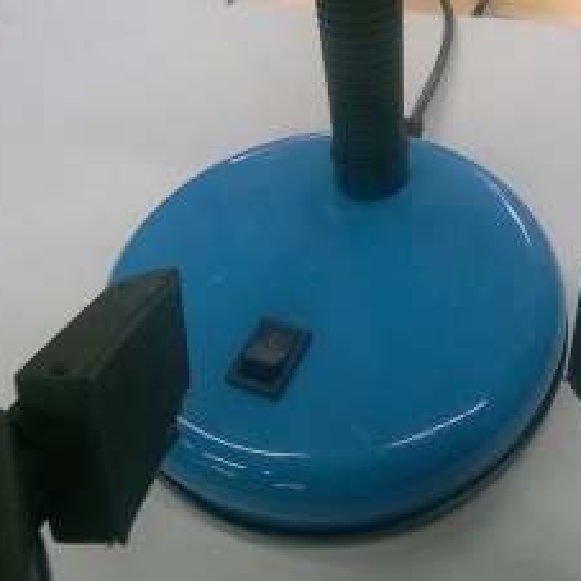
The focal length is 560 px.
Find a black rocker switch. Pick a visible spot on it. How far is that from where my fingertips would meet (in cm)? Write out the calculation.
Where the fingertips would meet: pixel (383, 349), depth ~ 11.2 cm
Black rocker switch: pixel (270, 354), depth ~ 14.2 cm
Forward = object depth - fingertip depth = 14.2 - 11.2 = 3.0 cm
Right of the fingertips ~ -2.6 cm
Down from the fingertips ~ 0.3 cm
Distance = sqrt(forward**2 + right**2 + down**2) = sqrt(3.0**2 + (-2.6)**2 + 0.3**2) = 4.0 cm
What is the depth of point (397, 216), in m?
0.172
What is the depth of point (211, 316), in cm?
15.5
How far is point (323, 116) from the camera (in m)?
0.250
